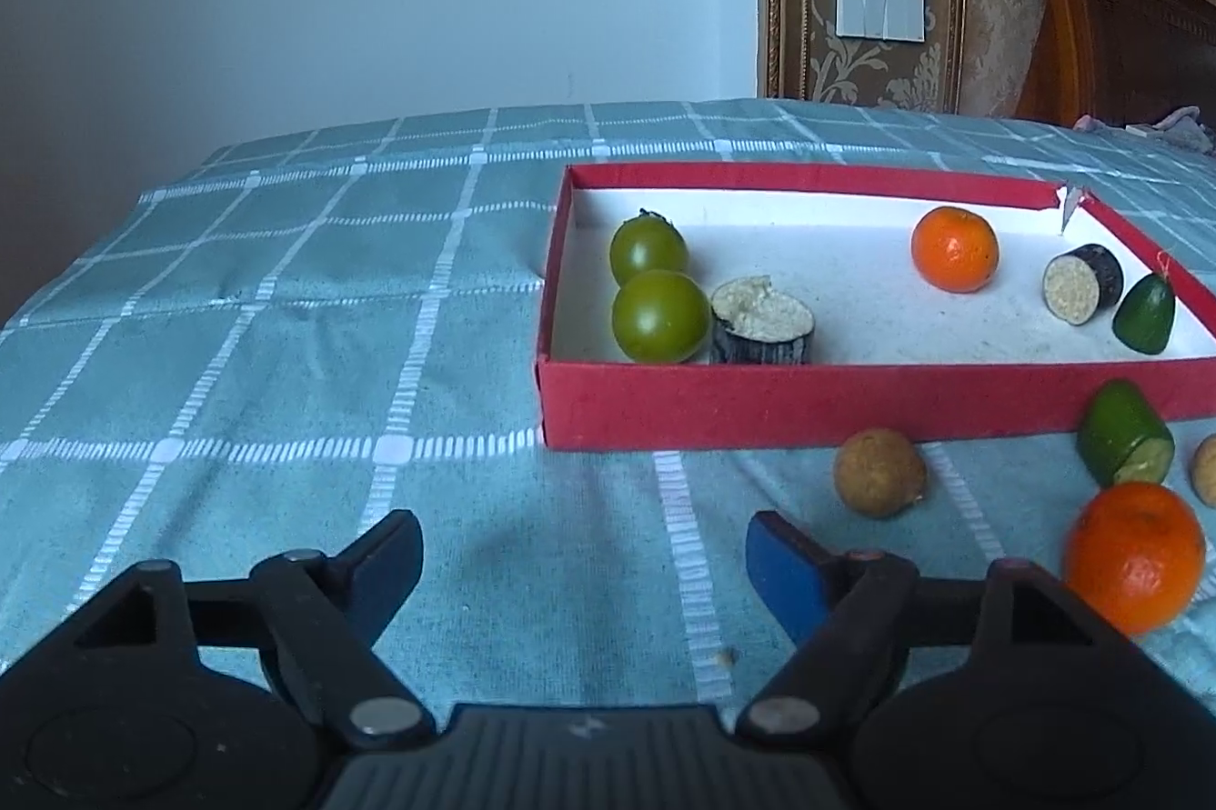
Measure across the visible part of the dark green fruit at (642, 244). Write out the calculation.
Real span: about 2.9 cm
Edges: (609, 253), (680, 236)
Span in the image = sqrt((680 - 609)^2 + (253 - 236)^2) = 73 px
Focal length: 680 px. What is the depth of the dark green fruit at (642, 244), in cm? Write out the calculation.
Distance = focal length * real span / span in the image = 680 * 2.9 / 73 = 27.0 cm
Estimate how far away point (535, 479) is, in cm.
19.9
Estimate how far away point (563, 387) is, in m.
0.19
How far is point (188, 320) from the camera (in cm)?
28.7
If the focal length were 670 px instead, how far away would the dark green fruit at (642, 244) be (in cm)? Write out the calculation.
Distance = focal length * real span / span in the image = 670 * 2.9 / 73 = 26.6 cm
